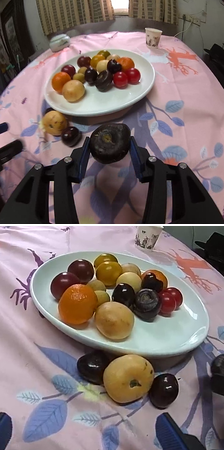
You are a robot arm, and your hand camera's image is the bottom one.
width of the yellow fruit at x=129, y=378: 5 cm
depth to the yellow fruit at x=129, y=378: 16 cm
